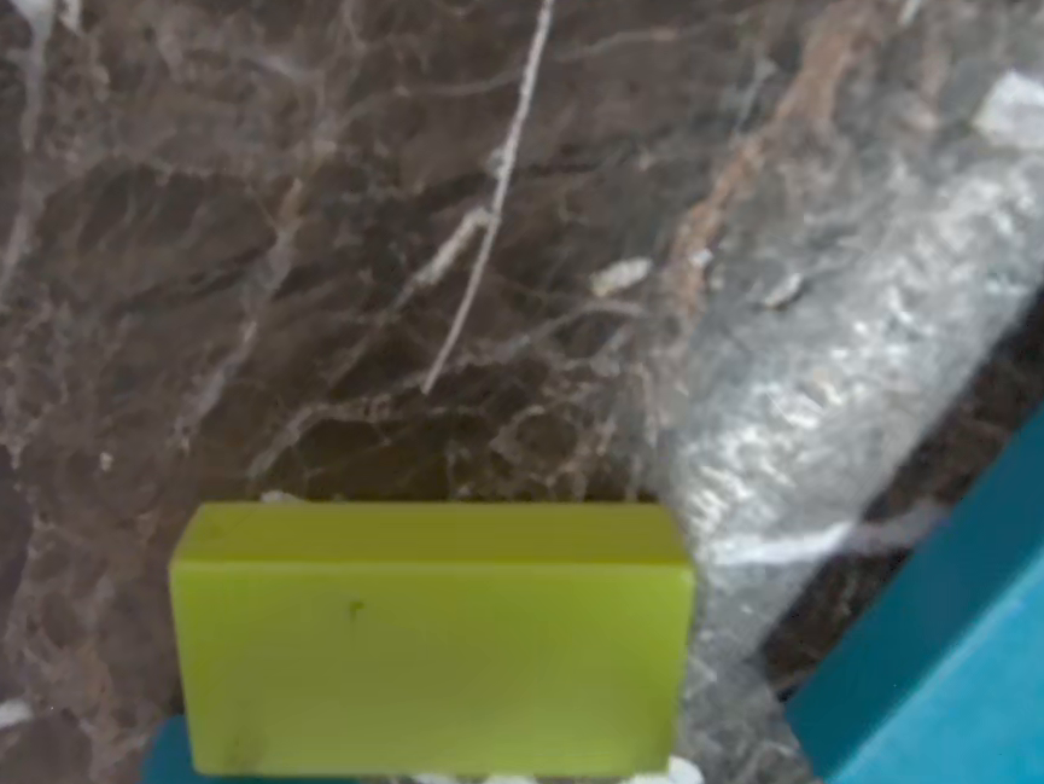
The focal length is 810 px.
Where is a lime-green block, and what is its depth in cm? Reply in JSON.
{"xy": [388, 637], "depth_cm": 9.5}
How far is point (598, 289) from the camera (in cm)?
9.3
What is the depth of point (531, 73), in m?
0.084
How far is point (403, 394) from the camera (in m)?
0.099
